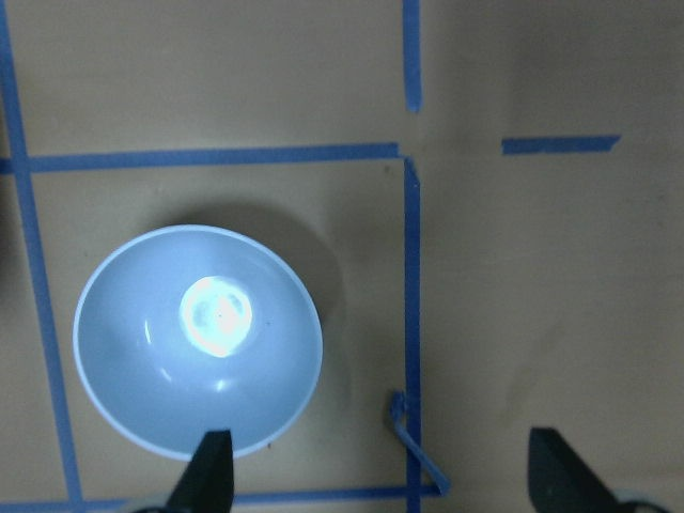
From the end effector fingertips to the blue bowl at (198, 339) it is 20 cm.
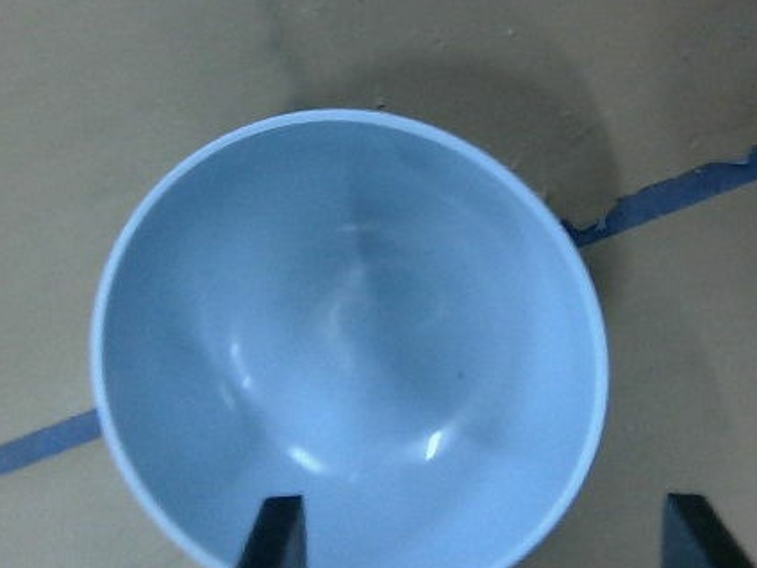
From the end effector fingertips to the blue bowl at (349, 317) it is 13 cm.
